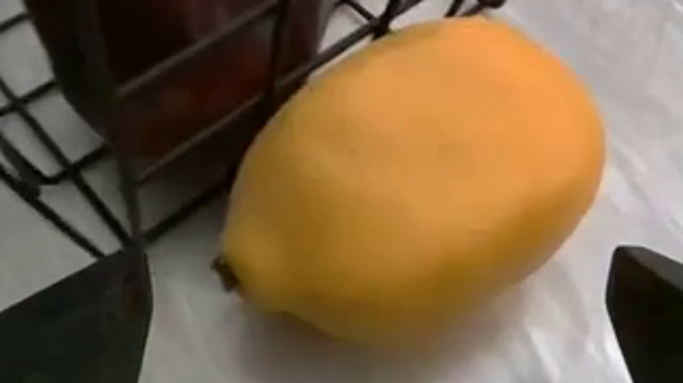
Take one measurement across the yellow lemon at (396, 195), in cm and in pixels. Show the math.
Real size ~ 7.0 cm
Edges: (262, 307), (559, 59)
Apparent size = sqrt((559 - 262)**2 + (307 - 59)**2) = 387 px
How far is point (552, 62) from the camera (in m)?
0.130
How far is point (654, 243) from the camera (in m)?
0.161
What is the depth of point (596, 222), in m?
0.164
